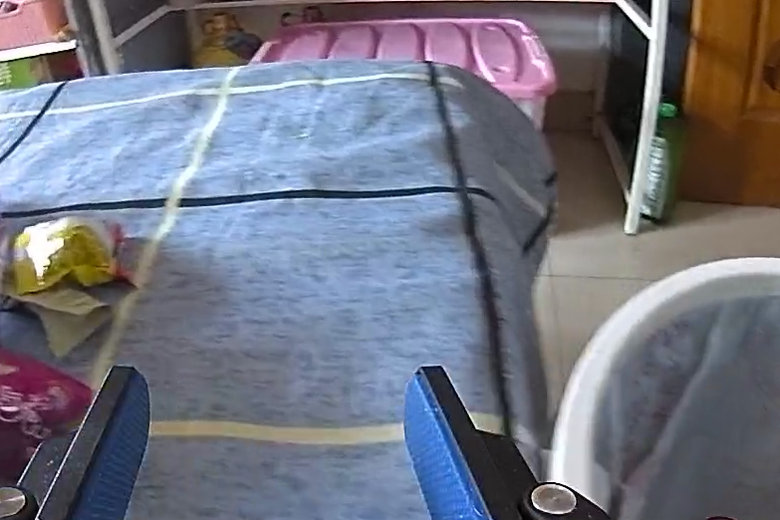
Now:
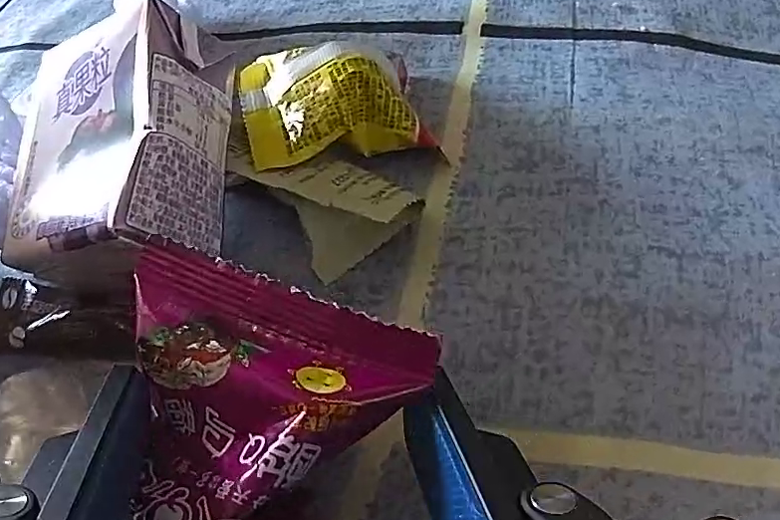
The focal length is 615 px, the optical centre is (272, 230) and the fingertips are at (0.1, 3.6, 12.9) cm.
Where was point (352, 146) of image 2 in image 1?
[76, 280]
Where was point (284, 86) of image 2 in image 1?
[36, 245]
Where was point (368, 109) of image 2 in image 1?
[84, 256]
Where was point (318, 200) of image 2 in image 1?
[48, 307]
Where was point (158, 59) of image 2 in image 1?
out of view
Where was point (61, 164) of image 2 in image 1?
out of view
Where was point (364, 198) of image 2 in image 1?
[73, 305]
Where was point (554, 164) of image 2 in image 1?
[199, 281]
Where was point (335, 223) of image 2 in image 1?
[59, 320]
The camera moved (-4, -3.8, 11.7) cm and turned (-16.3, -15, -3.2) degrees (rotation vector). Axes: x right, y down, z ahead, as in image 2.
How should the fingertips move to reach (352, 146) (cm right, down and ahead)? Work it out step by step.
Match in image 1: (76, 280)
Lens distortion: too large to triangulate
Depth by eye ≈ 17.8 cm
Right of the camera = (x - centre x) · depth / focal length = (352 - 272) · 17.8 / 615 = 2.3 cm
Down from the camera = (y - centre y) · depth / focal length = (146 - 230) · 17.8 / 615 = -2.4 cm
From the fingertips = (right, down, depth) - fingertips = (2.3, -2.4, 17.8) - (0.1, 3.6, 12.9) = (2.2, -6.0, 4.9) cm
Would the fingertips close on that exact spot? no
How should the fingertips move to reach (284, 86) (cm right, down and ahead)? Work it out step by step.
Match in image 1: (36, 245)
Lens distortion: too large to triangulate
Depth by eye ≈ 18.2 cm
Right of the camera = (x - centre x) · depth / focal length = (284 - 272) · 18.2 / 615 = 0.4 cm
Down from the camera = (y - centre y) · depth / focal length = (86 - 230) · 18.2 / 615 = -4.3 cm
From the fingertips = (right, down, depth) - fingertips = (0.4, -4.3, 18.2) - (0.1, 3.6, 12.9) = (0.3, -7.9, 5.3) cm
Would the fingertips close on that exact spot? no
